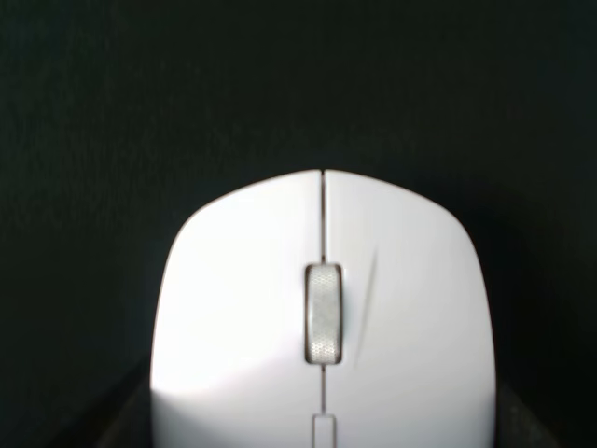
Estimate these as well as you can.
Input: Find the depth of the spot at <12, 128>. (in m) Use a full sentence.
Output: In this image, the depth of the spot at <12, 128> is roughly 0.120 meters.
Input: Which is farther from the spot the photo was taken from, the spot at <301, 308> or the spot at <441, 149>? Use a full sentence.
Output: Of the spot at <301, 308> and the spot at <441, 149>, the one farther from the camera is the spot at <441, 149>.
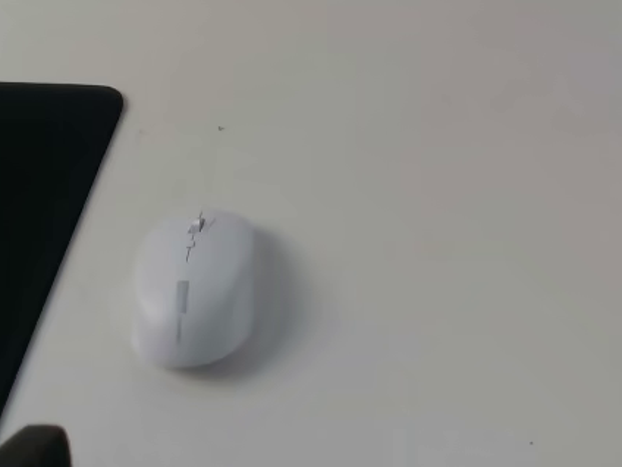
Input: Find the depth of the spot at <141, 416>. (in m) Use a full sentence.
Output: In this image, the depth of the spot at <141, 416> is roughly 0.407 meters.
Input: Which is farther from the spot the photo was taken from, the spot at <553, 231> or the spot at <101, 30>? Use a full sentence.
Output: Of the spot at <553, 231> and the spot at <101, 30>, the one farther from the camera is the spot at <101, 30>.
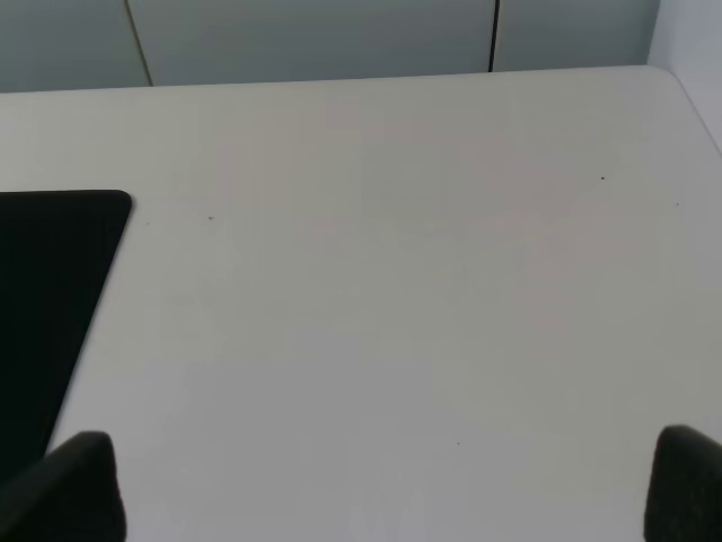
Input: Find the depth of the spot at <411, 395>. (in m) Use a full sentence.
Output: In this image, the depth of the spot at <411, 395> is roughly 0.416 meters.
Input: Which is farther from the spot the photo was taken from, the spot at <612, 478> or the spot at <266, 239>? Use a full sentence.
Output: Of the spot at <612, 478> and the spot at <266, 239>, the one farther from the camera is the spot at <266, 239>.
